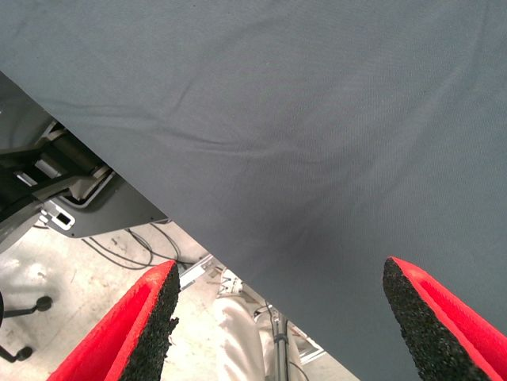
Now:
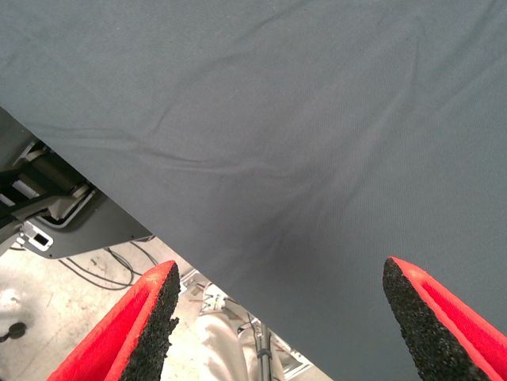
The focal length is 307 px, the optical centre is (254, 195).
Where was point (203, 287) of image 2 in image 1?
[221, 270]
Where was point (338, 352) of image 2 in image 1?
[366, 352]
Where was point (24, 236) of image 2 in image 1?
[48, 214]
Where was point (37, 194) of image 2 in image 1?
[59, 173]
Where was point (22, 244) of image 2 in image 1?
[46, 222]
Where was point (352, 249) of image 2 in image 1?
[389, 244]
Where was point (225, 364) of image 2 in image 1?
[241, 347]
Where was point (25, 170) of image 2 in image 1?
[47, 149]
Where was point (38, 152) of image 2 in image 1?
[59, 132]
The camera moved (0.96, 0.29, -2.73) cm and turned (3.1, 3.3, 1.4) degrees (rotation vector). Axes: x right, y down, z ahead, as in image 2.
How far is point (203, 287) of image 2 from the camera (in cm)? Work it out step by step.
Match in image 1: (221, 270)
Lens distortion: small
With the camera's turn undone = (221, 270) rotated by (-3.1, -3.3, -1.4) degrees = (204, 290)
Parallax in y = 290 − 287 = 3 px, too small to triangulate
Depth by eye ≈ 139.6 cm
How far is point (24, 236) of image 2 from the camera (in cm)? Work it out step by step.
Match in image 1: (48, 214)
Lens distortion: small
With the camera's turn undone = (48, 214) rotated by (-3.1, -3.3, -1.4) degrees = (21, 237)
Parallax in x = 21 − 24 = -3 px, too small to triangulate
Depth by eye ≈ 91.5 cm
